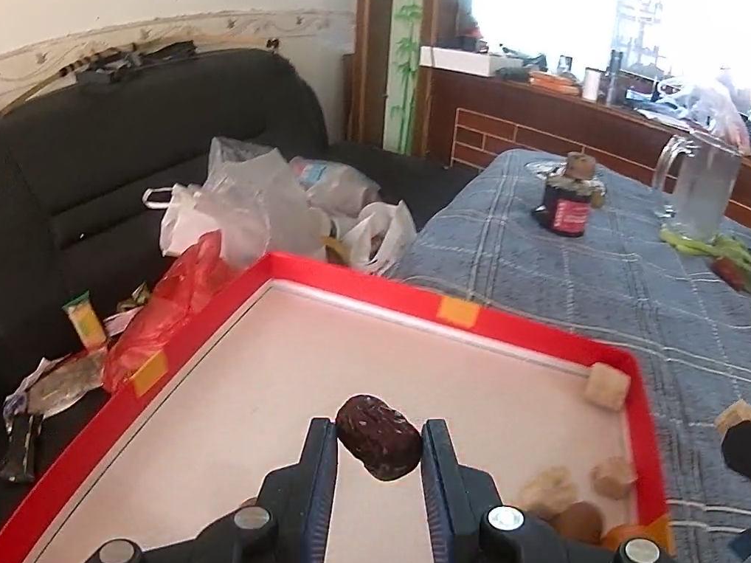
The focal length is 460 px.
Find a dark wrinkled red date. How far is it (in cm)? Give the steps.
Position in the image: (378, 437)
Edges: (345, 401), (412, 471)
Span in the image = sqrt((412 - 345)**2 + (471 - 401)**2) = 97 px
Physical span ~ 2.6 cm
Distance from the camera = focal length * physical span / span in the image = 460 * 2.6 / 97 = 12.3 cm
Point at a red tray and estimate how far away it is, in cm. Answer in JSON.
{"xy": [460, 323], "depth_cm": 29.1}
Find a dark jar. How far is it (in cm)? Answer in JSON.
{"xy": [568, 203], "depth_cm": 44.4}
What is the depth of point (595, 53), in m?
1.032
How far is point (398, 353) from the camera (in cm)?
27.6
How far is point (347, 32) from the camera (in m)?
1.472
